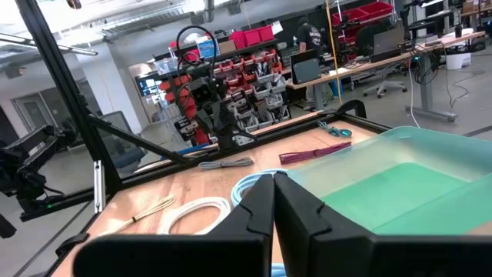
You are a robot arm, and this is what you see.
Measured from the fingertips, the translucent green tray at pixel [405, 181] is 15 inches away.
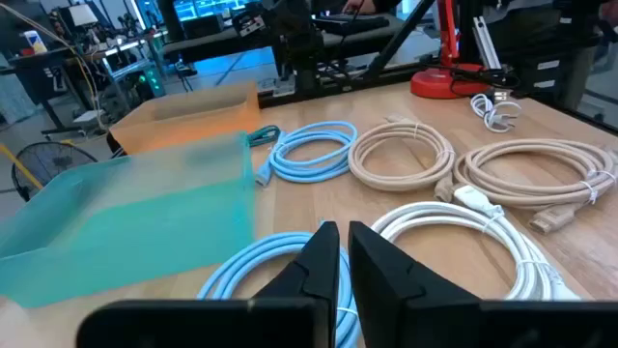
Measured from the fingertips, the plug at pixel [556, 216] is 10 inches away.
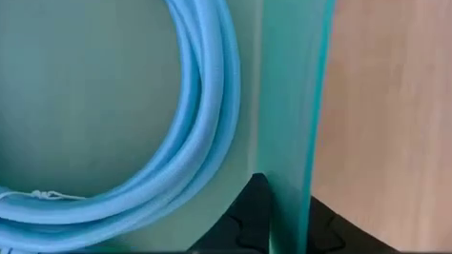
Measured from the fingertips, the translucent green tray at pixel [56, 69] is 3 inches away.
